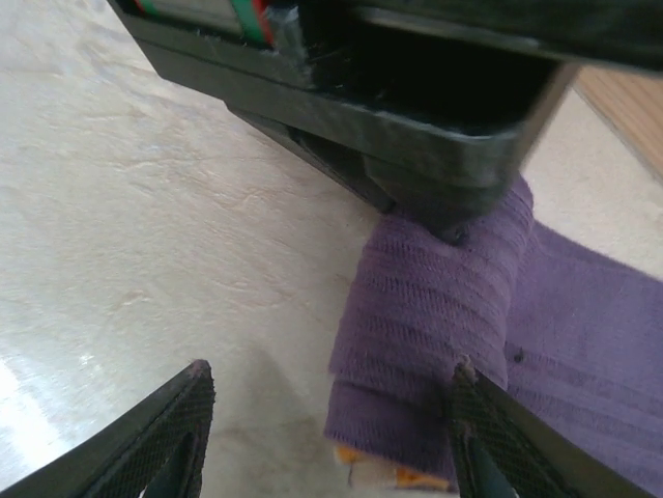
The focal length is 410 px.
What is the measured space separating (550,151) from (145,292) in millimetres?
173

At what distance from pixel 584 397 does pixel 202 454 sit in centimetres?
12.0

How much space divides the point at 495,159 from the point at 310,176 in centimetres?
10.7

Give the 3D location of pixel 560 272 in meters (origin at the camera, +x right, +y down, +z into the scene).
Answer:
(0.085, 0.009, 0.149)

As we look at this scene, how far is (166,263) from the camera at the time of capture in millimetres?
129

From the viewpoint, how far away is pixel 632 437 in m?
0.13

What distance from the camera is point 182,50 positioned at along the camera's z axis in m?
0.07

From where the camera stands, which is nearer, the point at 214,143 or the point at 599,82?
the point at 214,143

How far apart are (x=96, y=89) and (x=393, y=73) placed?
0.424 feet

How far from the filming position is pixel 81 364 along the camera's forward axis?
11.5 cm

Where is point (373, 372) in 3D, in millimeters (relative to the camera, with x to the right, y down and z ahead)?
(11, 31, 100)

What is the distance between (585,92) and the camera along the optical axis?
0.635 ft

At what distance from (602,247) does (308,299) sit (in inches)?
5.02

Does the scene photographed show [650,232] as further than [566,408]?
Yes

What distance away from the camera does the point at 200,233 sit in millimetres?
134

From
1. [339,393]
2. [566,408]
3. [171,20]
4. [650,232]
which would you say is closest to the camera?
[171,20]

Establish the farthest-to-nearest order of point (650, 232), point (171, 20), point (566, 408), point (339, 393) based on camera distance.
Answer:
1. point (650, 232)
2. point (566, 408)
3. point (339, 393)
4. point (171, 20)

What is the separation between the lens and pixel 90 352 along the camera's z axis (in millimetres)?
117

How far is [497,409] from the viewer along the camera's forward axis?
70mm

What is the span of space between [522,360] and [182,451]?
0.11 metres

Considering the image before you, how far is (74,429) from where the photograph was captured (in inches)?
4.35

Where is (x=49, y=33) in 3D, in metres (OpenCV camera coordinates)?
(-0.099, -0.075, 0.143)

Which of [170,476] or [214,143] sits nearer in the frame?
[170,476]
